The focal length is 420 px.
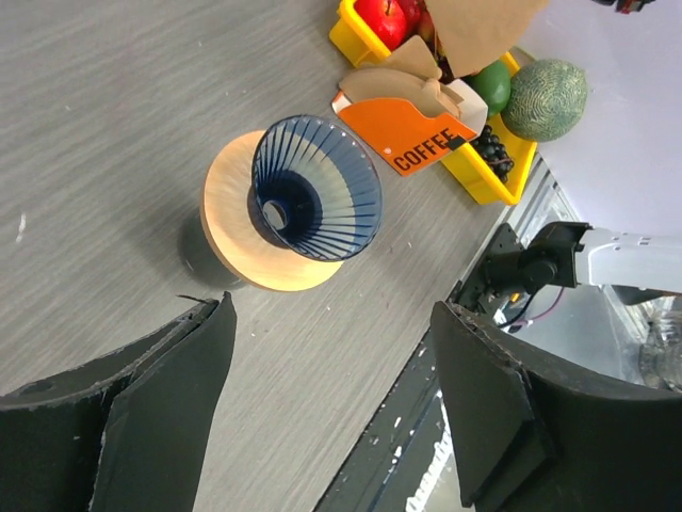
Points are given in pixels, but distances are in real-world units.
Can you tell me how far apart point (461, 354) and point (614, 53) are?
0.731 m

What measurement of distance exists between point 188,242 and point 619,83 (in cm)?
69.5

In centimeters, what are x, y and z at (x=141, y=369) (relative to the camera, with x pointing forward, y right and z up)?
(8.5, -4.1, -2.3)

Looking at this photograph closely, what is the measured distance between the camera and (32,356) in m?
0.317

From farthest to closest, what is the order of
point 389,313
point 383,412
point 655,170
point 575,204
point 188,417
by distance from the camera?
point 575,204 → point 655,170 → point 389,313 → point 383,412 → point 188,417

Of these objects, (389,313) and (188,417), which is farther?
(389,313)

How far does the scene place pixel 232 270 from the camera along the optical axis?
0.922ft

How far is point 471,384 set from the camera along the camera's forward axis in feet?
0.352

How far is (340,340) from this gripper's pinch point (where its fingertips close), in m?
0.336

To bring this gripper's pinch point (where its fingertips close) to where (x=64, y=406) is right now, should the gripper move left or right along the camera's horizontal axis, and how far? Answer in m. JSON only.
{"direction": "left", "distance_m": 0.036}

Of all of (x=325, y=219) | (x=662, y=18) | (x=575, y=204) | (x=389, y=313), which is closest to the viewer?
(x=325, y=219)

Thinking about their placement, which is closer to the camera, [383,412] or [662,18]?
[383,412]

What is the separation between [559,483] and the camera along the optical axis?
0.070 m

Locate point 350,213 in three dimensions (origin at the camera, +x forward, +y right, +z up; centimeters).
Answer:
(29.5, 0.6, 3.1)

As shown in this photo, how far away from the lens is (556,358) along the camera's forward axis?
9.2 cm

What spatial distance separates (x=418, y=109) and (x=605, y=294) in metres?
0.645

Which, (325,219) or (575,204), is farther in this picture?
(575,204)

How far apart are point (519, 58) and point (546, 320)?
45.0cm

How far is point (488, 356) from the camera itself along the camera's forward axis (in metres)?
0.095

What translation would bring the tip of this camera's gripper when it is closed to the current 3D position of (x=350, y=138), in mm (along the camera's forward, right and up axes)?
(132, 9, 99)

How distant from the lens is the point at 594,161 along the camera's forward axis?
763 millimetres

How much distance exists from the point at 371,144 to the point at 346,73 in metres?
0.102

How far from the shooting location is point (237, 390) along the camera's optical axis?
1.314 feet

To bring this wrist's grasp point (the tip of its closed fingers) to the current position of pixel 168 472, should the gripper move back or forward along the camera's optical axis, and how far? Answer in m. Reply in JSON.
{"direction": "back", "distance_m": 0.055}

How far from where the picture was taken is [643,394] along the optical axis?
0.211 ft

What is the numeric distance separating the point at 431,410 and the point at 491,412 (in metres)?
0.474

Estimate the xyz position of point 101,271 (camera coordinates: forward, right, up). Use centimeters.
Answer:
(35.3, -20.4, -1.1)
